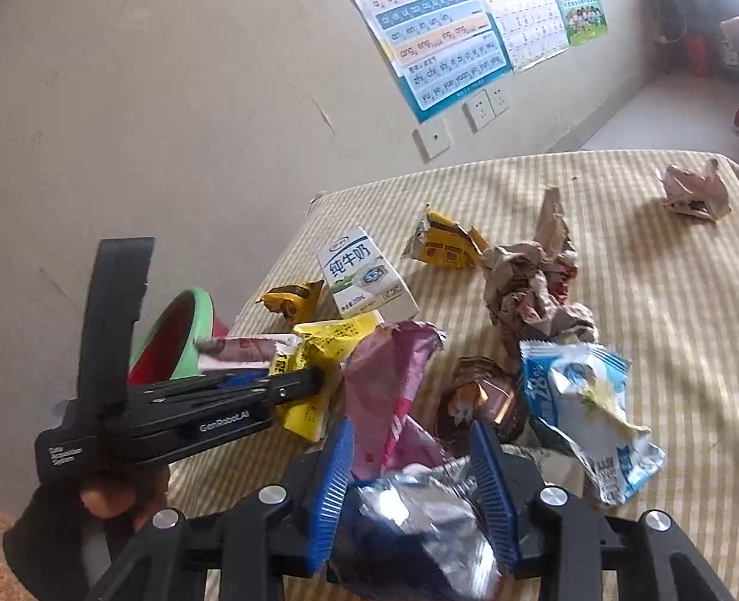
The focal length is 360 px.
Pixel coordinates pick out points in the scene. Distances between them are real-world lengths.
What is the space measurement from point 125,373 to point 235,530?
0.106 m

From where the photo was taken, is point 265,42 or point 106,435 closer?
point 106,435

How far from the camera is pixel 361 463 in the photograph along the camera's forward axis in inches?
6.55

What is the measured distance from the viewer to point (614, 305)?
200 millimetres

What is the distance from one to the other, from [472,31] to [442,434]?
0.987m

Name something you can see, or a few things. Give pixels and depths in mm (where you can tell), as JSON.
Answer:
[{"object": "blue foil bag", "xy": [413, 537]}, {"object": "table", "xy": [673, 354], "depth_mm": 156}]

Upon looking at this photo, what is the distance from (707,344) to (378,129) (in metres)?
0.735

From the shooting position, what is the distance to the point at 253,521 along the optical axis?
66 mm

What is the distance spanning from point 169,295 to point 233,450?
1.513 feet

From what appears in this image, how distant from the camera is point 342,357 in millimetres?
223

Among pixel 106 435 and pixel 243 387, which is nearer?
pixel 106 435

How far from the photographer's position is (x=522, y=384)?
0.170 meters

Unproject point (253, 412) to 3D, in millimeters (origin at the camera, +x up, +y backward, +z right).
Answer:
(-52, -161, -56)

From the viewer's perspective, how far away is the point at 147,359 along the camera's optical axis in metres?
0.521

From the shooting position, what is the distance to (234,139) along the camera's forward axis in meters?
0.595

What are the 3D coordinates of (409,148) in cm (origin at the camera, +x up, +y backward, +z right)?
(35.7, -79.2, 8.6)

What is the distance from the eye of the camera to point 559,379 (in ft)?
0.504
